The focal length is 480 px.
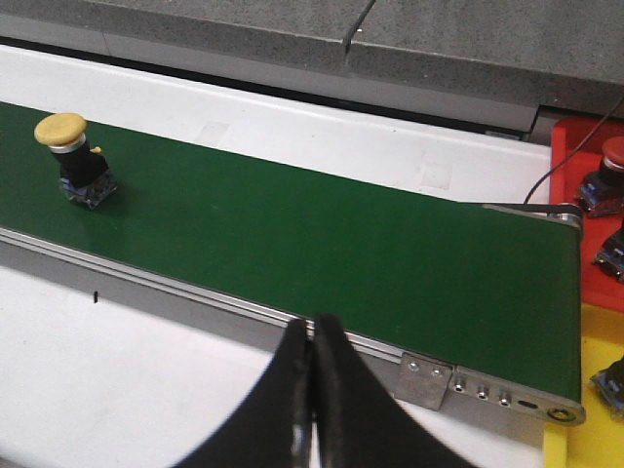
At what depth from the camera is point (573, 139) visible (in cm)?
53.7

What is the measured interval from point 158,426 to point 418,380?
19.5cm

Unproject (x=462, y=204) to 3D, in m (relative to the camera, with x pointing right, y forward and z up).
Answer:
(0.131, 0.410, 0.016)

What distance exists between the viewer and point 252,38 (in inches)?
22.94

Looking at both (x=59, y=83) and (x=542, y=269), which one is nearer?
(x=542, y=269)

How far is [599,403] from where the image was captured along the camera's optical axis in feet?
1.194

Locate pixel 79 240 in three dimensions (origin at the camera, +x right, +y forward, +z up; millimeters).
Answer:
(-187, 394, -14)

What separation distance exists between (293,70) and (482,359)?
425 mm

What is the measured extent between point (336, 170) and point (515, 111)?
21.4 cm

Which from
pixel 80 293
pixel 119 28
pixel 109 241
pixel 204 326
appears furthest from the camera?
pixel 119 28

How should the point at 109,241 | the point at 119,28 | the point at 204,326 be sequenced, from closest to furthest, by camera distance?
the point at 109,241 < the point at 204,326 < the point at 119,28

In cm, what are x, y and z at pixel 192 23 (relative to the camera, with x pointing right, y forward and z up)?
(-14.4, 59.6, 24.5)

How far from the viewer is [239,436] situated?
67 mm

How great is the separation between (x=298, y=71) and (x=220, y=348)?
364mm

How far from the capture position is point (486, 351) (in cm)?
32.1

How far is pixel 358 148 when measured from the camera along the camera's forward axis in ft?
1.872

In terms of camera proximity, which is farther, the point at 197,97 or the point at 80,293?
the point at 197,97

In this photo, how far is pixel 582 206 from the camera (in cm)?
48.7

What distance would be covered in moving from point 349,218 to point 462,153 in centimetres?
22.5

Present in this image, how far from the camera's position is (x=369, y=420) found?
0.071 meters

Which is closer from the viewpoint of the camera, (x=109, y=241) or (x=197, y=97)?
(x=109, y=241)

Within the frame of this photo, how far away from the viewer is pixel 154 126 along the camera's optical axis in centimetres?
60.8

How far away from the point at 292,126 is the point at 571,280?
0.363m
